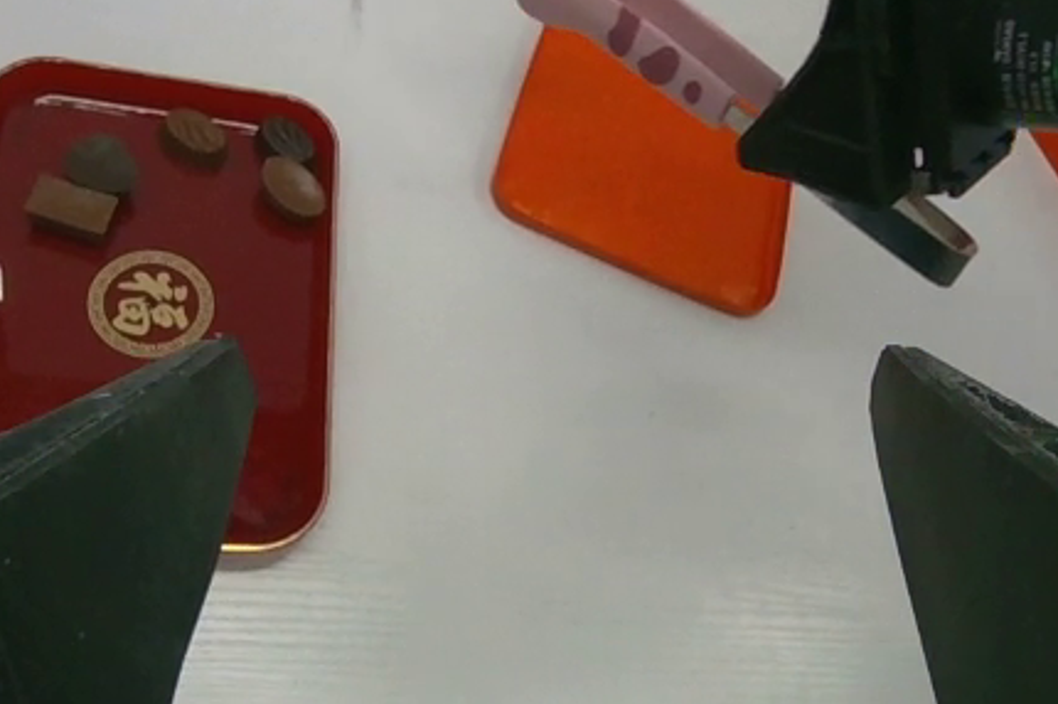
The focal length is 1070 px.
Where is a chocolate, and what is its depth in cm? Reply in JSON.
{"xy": [65, 208], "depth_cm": 48.9}
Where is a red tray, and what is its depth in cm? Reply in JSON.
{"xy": [35, 331], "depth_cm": 47.3}
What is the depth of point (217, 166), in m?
0.547
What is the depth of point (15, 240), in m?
0.488
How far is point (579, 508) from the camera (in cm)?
54.0
